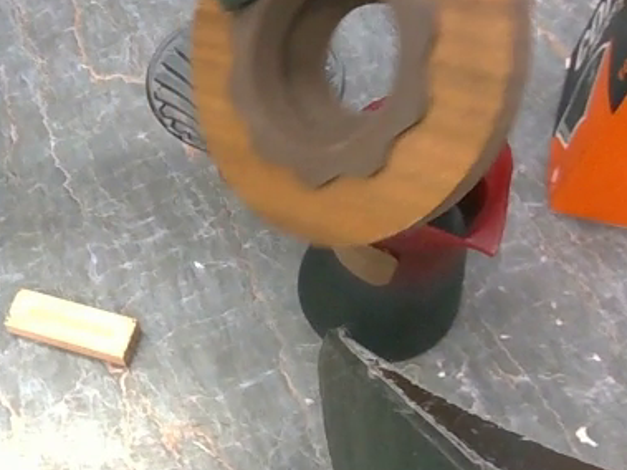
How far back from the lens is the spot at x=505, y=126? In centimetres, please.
Around 18.1 cm.

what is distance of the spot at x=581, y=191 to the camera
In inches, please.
Around 17.7 in.

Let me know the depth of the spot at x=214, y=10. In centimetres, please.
Around 21.5 cm.

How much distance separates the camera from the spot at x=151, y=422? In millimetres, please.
Around 380 mm.

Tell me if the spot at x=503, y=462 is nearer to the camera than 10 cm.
Yes.

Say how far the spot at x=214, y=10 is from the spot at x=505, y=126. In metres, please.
Around 0.091 m.

